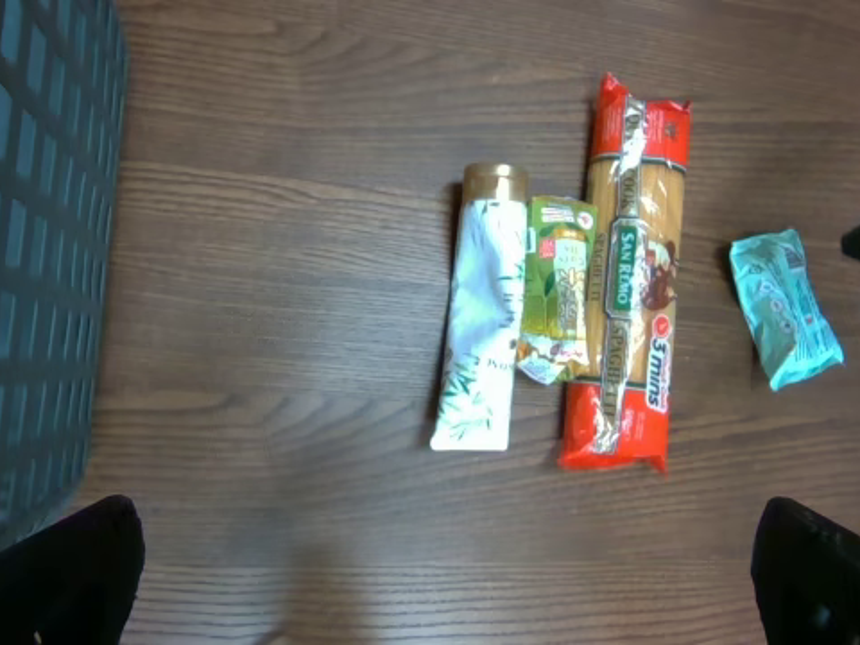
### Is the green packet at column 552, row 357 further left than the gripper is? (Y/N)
N.

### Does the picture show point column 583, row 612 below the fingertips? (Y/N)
Y.

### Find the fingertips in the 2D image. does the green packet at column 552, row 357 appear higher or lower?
Higher.

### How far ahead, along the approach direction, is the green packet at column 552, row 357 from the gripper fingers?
11.9 in.

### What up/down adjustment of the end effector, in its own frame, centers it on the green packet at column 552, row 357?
Down by 5.4 in.

